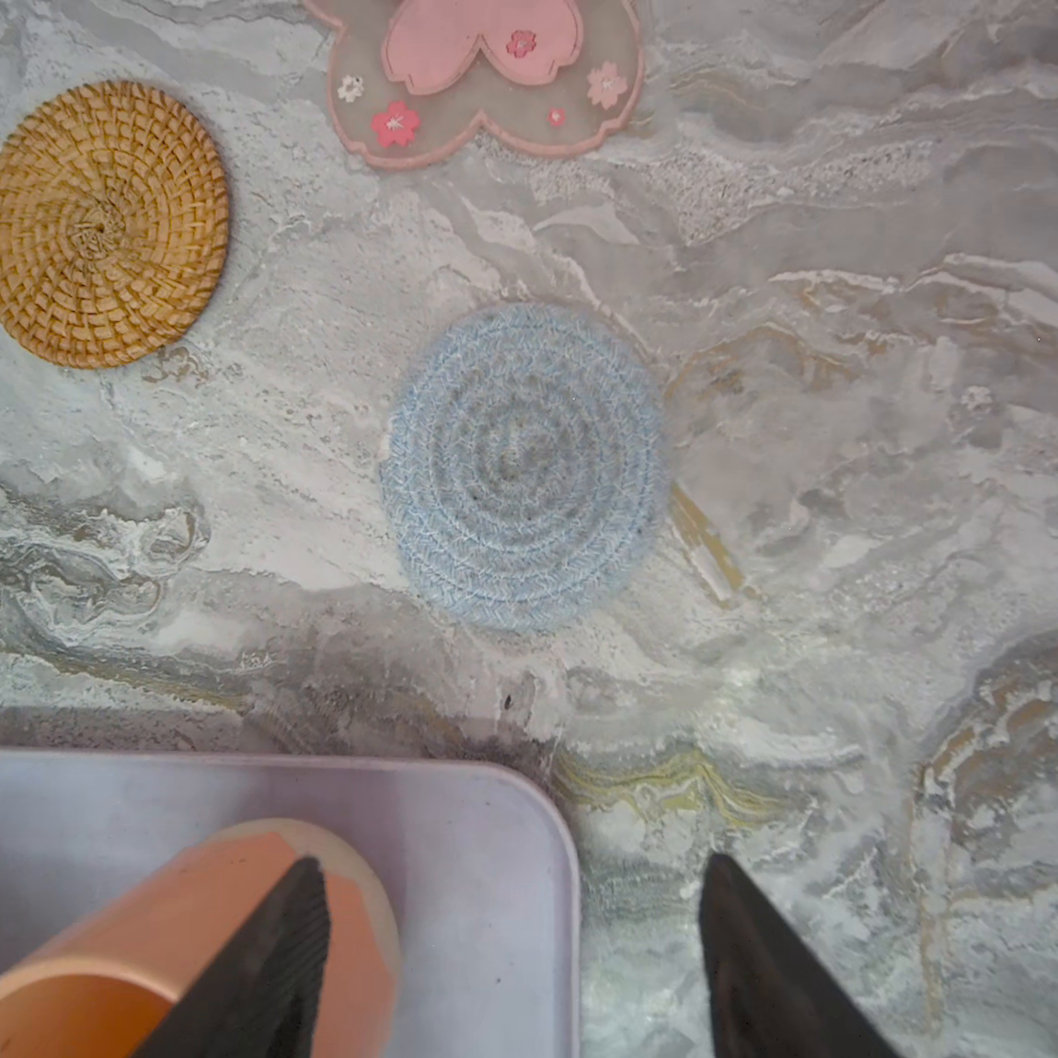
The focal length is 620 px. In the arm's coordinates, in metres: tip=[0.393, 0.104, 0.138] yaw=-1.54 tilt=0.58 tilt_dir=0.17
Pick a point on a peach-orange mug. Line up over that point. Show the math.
Peach-orange mug: pixel (52, 1025)
Where the gripper would land: (540, 737)
Gap right in the picture ~ -0.126 m
Gap up in the picture ~ -0.061 m
Picture right, in the arm's axes = (cos(yaw), sin(yaw)) = (cos(-1.54), sin(-1.54)) = (0.031, -1.000)
Picture up, in the arm's axes = (-sin(yaw), cos(yaw)) = (1.000, 0.031)
Move = gap right * picture right + gap up * picture up = -0.126 * (0.031, -1.000) + (-0.061) * (1.000, 0.031) = (-0.065, 0.124) m
New position = tip + move = (0.393, 0.104) + (-0.065, 0.124) = (0.328, 0.228) m
Distance to move = sqrt((-0.065)**2 + 0.124**2) = 0.140 m
Lined up already (within 0.02 m)? 0.140 >= 0.02, so no
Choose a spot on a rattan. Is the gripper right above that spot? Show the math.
Rattan: pixel (101, 212)
Where the gripper would land: (540, 737)
Gap right in the picture ~ -0.172 m
Gap up in the picture ~ 0.185 m
Picture right, in the arm's axes = (cos(yaw), sin(yaw)) = (cos(-1.54), sin(-1.54)) = (0.031, -1.000)
Picture up, in the arm's axes = (-sin(yaw), cos(yaw)) = (1.000, 0.031)
Move = gap right * picture right + gap up * picture up = -0.172 * (0.031, -1.000) + 0.185 * (1.000, 0.031) = (0.180, 0.178) m
New position = tip + move = (0.393, 0.104) + (0.180, 0.178) = (0.573, 0.282) m
Distance to move = sqrt(0.180**2 + 0.178**2) = 0.253 m
Lined up (within 0.02 m)? 0.253 >= 0.02, so no
